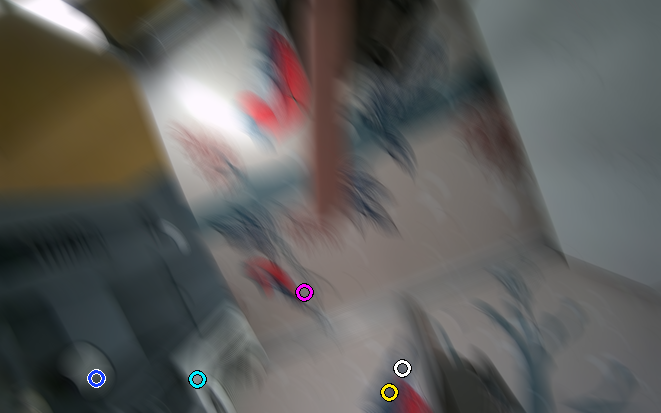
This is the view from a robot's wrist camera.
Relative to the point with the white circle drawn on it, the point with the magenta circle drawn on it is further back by 9.2 in.
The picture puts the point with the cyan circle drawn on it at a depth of 69.7 in.
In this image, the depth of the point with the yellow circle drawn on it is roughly 19.2 in.
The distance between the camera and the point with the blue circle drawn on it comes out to 46.8 in.
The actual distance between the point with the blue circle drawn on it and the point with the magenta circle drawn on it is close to 51.9 in.
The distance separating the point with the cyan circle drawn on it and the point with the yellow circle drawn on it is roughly 75.5 in.
